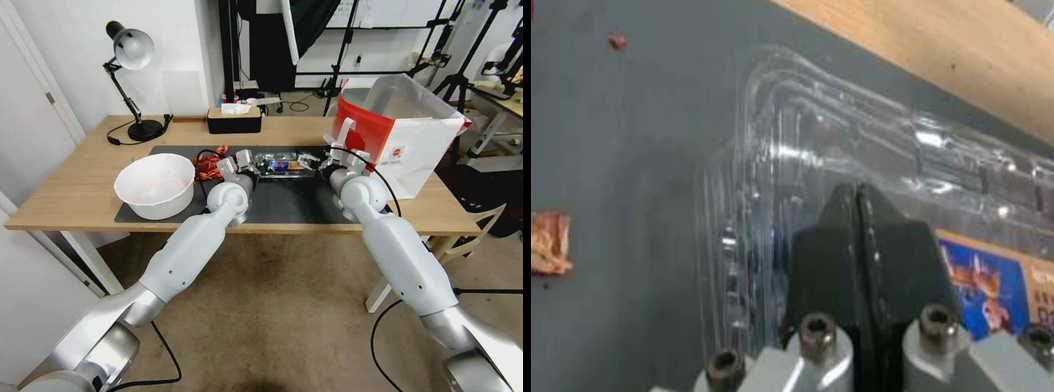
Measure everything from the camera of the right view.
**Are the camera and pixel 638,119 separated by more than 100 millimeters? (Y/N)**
Y

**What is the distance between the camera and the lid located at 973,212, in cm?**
20

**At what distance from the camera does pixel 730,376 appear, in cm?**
9

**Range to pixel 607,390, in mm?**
128

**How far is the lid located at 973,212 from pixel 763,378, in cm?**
15

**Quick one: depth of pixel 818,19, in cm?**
30

